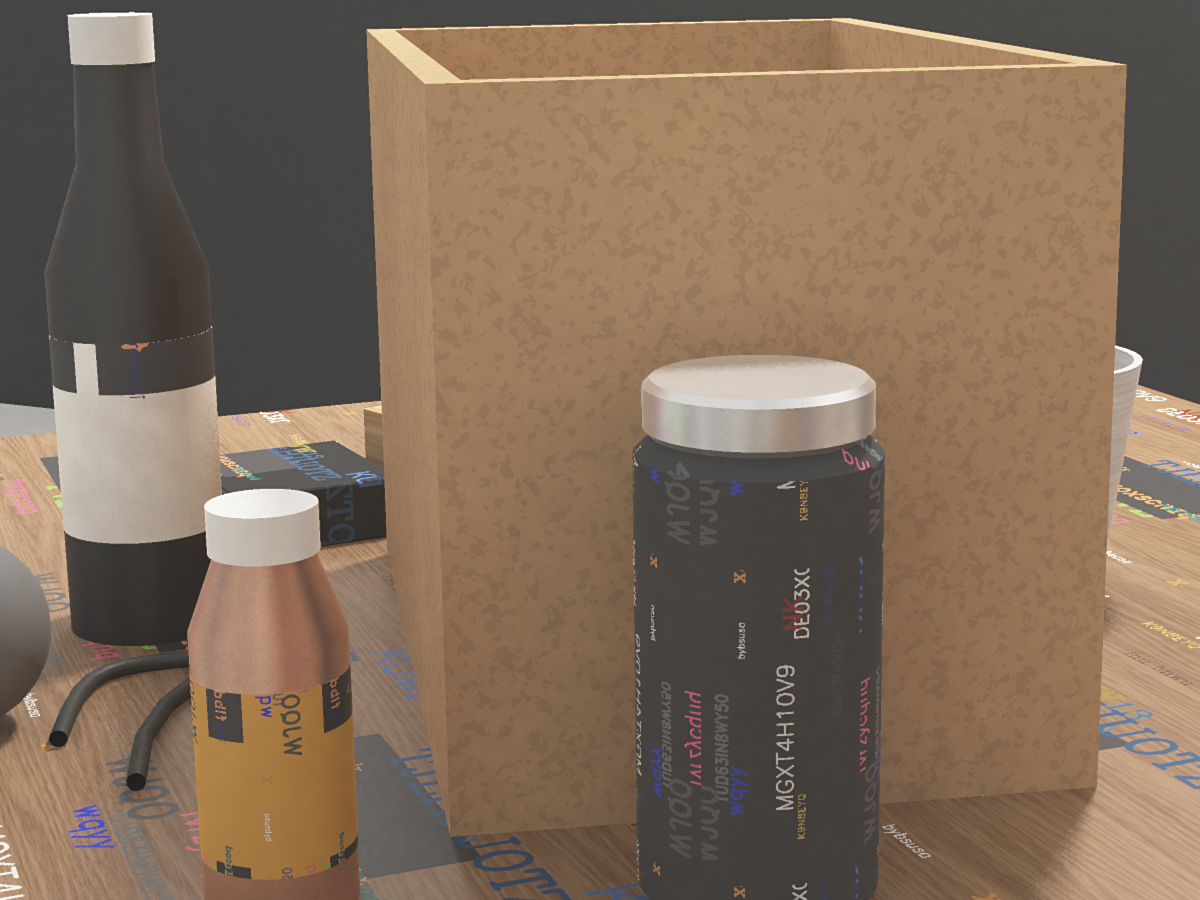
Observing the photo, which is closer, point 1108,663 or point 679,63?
point 1108,663

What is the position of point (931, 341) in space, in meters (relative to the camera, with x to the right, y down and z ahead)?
(0.096, -0.031, 0.636)

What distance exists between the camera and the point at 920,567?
0.652 meters

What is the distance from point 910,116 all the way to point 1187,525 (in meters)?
0.402

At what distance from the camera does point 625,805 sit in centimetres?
65.5

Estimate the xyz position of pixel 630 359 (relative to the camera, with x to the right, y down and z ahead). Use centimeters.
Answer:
(0.9, -2.6, 62.4)

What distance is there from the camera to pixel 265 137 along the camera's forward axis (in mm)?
4660

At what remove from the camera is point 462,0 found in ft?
14.367

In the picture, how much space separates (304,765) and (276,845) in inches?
0.91

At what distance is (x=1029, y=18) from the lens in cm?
388.5

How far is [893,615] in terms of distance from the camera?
655mm

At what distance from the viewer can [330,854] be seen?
59.3 cm

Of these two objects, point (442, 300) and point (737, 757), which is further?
point (442, 300)

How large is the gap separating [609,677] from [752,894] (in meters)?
0.095

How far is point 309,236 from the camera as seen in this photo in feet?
15.308

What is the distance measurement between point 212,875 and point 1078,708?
26.5cm

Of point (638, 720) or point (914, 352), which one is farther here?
point (914, 352)
